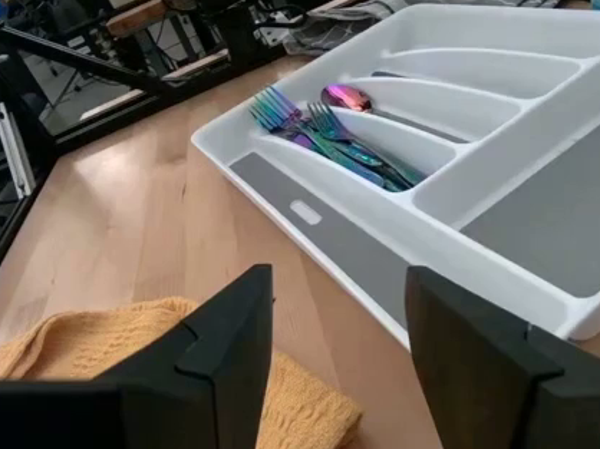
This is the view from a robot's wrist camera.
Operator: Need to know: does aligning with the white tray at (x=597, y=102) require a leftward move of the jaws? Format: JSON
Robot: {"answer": false}
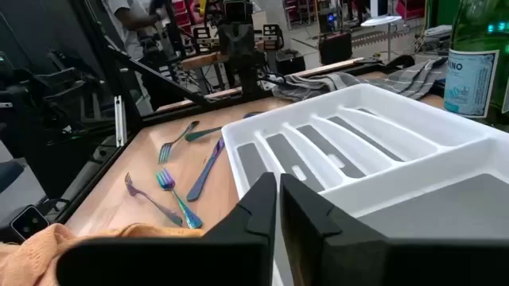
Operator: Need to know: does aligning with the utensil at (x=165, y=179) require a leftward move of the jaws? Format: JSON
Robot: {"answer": true}
